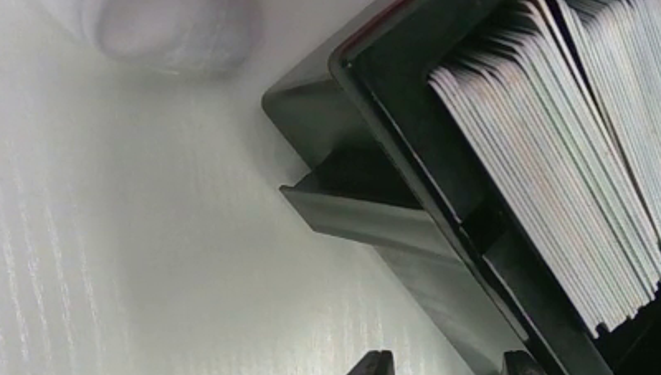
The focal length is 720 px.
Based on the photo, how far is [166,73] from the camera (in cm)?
16.5

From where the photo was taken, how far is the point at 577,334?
112 millimetres

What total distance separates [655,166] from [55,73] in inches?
4.65

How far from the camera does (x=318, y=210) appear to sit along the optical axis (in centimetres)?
16.2

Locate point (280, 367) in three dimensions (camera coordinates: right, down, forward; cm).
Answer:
(-1.2, 4.5, 17.8)

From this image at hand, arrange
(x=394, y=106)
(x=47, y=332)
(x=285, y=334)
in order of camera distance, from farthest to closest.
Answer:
1. (x=285, y=334)
2. (x=47, y=332)
3. (x=394, y=106)

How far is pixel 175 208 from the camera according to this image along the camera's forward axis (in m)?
0.167

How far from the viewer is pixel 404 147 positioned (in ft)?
0.325

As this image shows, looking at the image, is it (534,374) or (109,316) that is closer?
(534,374)

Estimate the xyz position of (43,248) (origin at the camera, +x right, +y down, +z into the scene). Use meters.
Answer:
(-0.058, 0.013, 0.157)

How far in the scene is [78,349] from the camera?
0.160 m

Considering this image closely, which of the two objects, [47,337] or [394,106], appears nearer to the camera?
[394,106]

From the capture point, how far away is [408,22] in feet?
0.320

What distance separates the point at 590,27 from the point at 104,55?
0.324 ft

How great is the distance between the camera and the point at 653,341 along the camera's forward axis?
0.220m

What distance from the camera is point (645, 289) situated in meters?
0.116

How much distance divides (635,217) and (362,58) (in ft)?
0.183

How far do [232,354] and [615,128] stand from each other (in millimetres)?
104

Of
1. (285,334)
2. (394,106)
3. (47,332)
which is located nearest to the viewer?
(394,106)

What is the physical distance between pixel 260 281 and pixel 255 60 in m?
0.051

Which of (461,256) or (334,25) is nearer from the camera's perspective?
(461,256)

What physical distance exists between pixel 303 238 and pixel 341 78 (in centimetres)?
8.7

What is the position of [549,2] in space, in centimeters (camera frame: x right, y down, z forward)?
(3.4, -2.9, 11.1)
